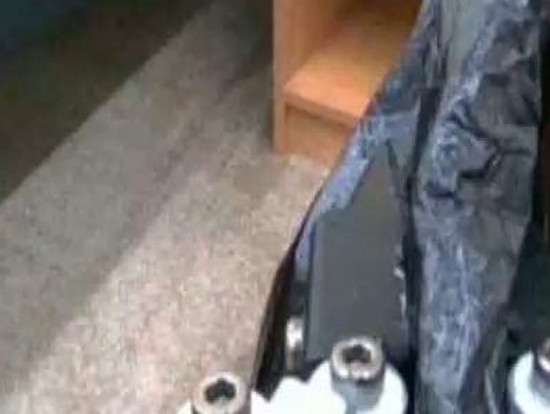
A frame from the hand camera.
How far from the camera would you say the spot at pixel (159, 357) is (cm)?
62.3cm.
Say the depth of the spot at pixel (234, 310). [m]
0.657m.
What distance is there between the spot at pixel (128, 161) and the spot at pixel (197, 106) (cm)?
11.3cm.
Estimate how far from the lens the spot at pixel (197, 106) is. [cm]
87.0cm.
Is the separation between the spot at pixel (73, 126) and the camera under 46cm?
Nope.
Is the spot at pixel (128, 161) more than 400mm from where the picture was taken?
Yep.
